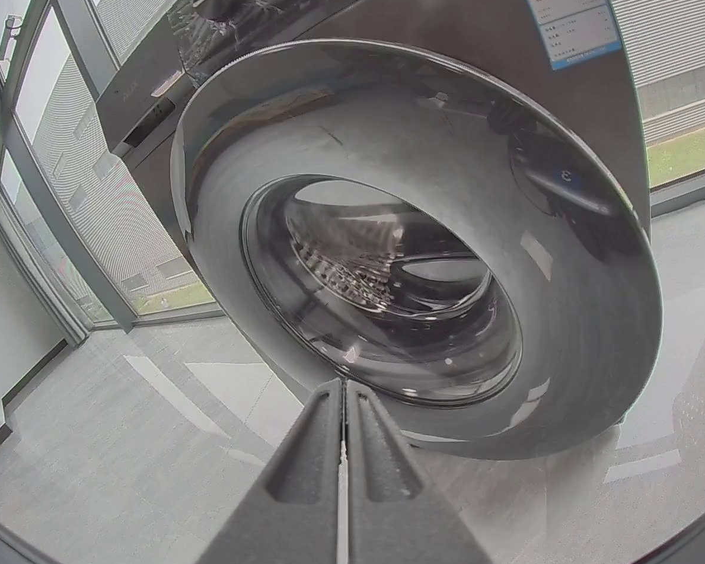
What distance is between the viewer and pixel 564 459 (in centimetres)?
45.9

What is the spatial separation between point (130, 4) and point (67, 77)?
63.0 centimetres

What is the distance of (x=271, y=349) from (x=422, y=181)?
360mm

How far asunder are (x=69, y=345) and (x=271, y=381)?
289.2cm

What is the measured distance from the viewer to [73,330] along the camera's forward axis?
2327 mm

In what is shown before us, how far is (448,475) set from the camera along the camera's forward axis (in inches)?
21.58

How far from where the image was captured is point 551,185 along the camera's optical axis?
115mm

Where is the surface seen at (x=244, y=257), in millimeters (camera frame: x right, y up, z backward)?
(-131, 28, -364)

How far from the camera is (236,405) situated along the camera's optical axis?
3.213 ft

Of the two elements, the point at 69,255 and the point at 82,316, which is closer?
the point at 69,255

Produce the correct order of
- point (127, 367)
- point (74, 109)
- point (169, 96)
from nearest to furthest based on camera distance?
point (169, 96), point (74, 109), point (127, 367)

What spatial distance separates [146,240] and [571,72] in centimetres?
192.1

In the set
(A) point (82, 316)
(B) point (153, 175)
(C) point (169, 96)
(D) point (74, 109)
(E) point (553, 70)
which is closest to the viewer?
(E) point (553, 70)

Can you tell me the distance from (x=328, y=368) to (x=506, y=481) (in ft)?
1.28

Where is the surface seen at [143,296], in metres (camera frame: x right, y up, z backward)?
(-1.466, -0.151, -1.929)

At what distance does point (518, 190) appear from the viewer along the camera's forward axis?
0.415 ft

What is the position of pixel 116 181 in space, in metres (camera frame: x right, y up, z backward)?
(-1.260, 0.488, -1.316)

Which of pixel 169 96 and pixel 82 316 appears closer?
pixel 169 96

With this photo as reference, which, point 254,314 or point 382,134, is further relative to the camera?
point 254,314

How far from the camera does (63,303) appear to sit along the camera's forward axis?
7.426 feet

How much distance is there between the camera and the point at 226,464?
784mm

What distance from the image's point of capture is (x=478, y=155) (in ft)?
0.41

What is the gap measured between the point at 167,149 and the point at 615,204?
1.378 feet
